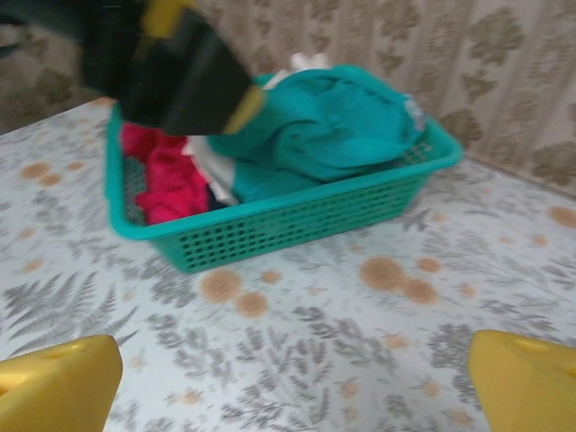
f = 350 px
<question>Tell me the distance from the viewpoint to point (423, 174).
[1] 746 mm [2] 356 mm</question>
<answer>2</answer>
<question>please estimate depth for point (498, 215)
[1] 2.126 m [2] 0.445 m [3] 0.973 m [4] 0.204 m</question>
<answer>2</answer>
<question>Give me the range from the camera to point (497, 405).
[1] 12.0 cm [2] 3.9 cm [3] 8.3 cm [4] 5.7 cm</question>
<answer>3</answer>
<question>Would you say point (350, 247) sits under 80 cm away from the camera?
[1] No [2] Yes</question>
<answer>2</answer>
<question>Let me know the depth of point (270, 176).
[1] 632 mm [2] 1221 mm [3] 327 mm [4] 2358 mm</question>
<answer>3</answer>
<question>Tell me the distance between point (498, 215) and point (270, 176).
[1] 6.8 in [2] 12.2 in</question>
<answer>2</answer>
